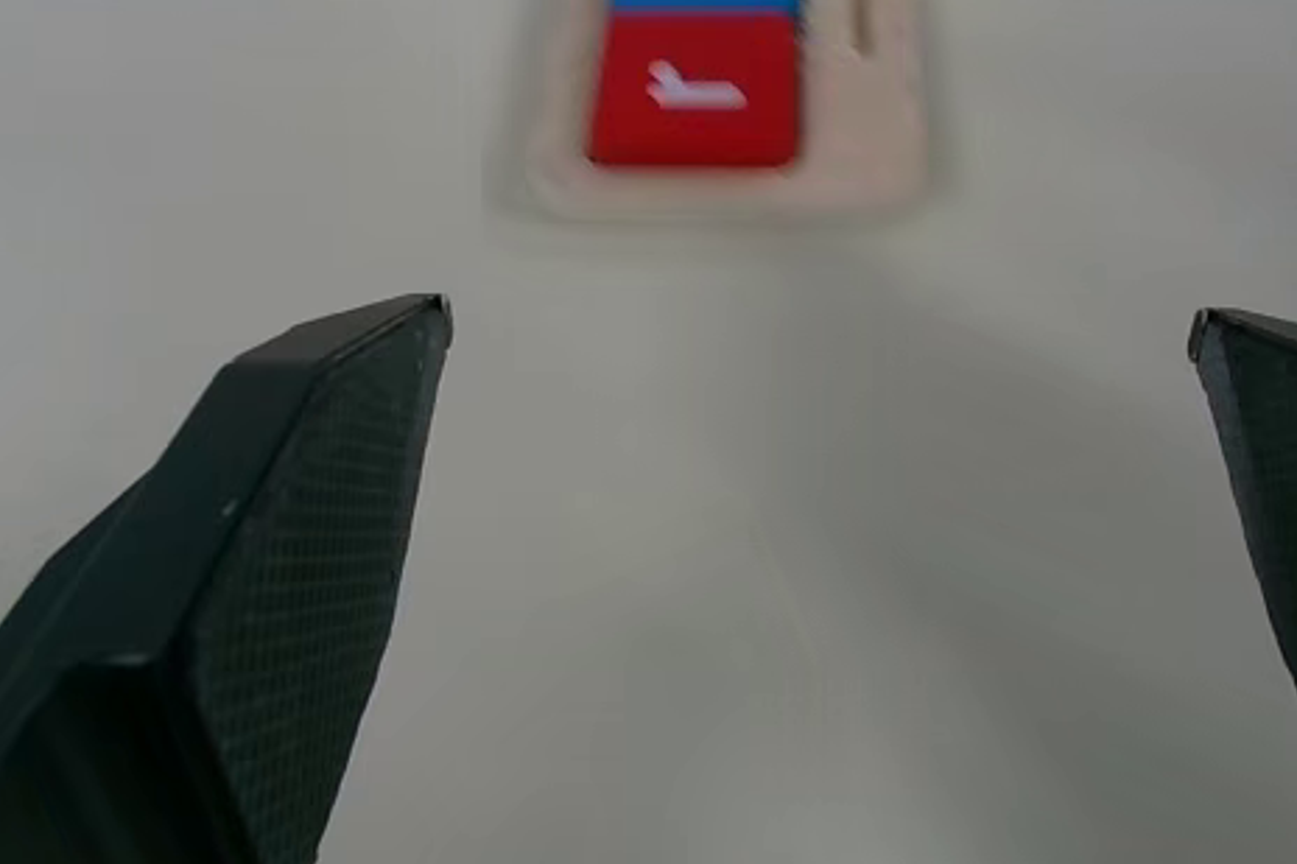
Estimate depth: the red block. Give it in cm.
17.6 centimetres from the camera.
6.4 centimetres wide hole, the red block pass or not
(yes/no)
yes
